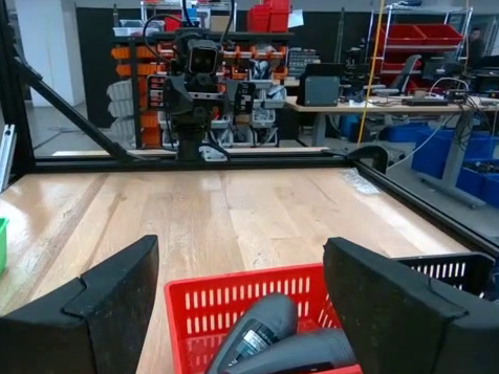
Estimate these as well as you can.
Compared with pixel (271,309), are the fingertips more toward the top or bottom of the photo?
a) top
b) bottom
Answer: a
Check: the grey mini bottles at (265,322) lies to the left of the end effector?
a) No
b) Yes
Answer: a
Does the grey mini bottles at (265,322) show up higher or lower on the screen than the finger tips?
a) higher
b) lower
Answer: b
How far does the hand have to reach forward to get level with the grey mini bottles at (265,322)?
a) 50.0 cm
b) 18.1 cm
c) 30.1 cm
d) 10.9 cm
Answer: d
